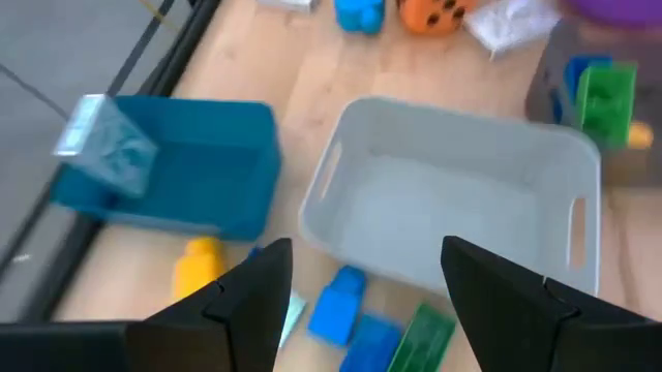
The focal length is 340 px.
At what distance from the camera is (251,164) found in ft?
1.189

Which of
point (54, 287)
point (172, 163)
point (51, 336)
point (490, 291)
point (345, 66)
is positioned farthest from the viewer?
point (345, 66)

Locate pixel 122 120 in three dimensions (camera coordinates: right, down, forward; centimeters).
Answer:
(-20.7, -6.8, 32.6)

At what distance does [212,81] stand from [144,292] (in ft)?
0.868

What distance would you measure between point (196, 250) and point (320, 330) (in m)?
0.132

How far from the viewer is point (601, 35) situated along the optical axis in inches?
15.27

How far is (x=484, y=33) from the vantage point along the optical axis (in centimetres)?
38.9

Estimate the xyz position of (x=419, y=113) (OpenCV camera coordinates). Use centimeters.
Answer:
(7.1, -6.3, 27.8)

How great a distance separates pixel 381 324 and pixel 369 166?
0.154 m

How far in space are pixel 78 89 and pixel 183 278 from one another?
1.933m

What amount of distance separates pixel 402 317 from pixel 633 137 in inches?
9.08

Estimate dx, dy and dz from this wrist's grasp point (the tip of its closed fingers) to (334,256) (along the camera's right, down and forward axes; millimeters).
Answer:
(-9, 43, 197)

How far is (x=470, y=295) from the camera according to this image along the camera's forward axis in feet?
0.284

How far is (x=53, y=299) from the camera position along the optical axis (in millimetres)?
309

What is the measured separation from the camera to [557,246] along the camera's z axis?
253 millimetres

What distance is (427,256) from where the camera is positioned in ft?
0.968

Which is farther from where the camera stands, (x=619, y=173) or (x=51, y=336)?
(x=619, y=173)

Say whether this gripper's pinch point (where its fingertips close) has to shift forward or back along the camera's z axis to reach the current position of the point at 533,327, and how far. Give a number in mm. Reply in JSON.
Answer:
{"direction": "back", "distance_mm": 46}

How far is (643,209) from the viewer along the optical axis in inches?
11.60

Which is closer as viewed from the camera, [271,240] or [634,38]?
[271,240]

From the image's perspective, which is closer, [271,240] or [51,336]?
[51,336]

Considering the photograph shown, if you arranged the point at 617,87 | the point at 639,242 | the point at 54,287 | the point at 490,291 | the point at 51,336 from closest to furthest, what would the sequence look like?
1. the point at 51,336
2. the point at 490,291
3. the point at 617,87
4. the point at 639,242
5. the point at 54,287

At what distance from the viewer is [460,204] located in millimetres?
314

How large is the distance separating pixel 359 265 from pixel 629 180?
244 millimetres

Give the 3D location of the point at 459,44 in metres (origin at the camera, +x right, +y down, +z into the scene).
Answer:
(0.154, -0.176, 0.407)

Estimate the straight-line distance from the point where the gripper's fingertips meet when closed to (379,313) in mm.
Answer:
193

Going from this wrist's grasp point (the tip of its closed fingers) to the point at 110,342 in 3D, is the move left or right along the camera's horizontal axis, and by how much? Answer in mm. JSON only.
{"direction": "left", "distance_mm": 34}
